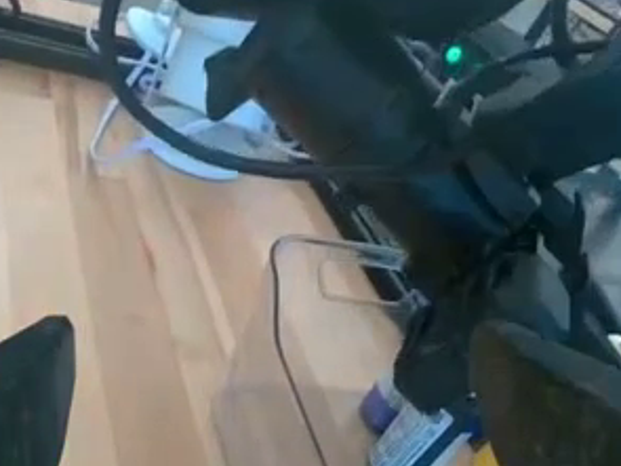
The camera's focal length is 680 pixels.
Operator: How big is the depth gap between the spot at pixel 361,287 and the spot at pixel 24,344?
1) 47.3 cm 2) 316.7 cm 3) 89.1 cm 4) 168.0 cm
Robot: 1) 47.3 cm
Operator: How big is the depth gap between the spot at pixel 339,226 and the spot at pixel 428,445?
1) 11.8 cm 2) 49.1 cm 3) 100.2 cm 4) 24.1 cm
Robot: 4) 24.1 cm
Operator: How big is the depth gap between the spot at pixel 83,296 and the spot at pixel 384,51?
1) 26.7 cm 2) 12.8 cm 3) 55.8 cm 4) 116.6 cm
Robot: 2) 12.8 cm
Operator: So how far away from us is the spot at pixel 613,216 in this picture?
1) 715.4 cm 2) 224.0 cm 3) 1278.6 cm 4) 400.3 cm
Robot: 4) 400.3 cm
